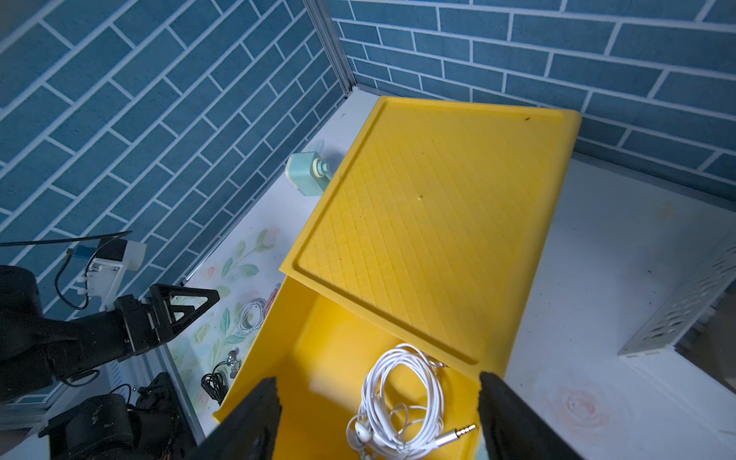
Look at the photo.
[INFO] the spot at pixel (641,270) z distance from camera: 13.2 in
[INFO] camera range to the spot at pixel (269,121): 25.2 in
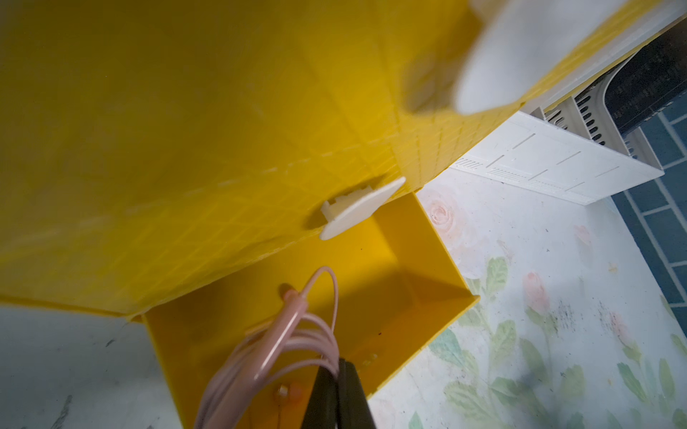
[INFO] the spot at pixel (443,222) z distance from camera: 11.0 in
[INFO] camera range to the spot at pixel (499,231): 12.2 in
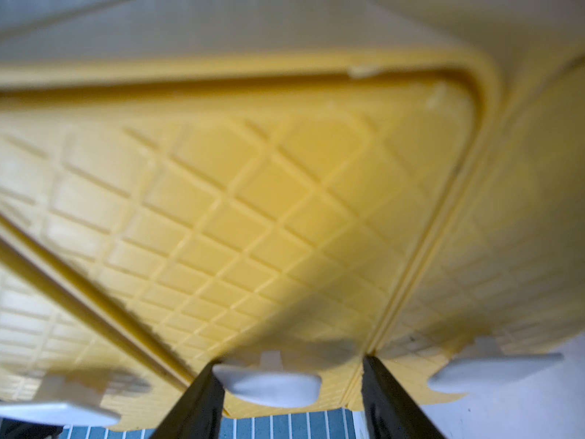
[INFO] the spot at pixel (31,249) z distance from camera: 2.0 in
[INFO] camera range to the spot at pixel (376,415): 3.1 in
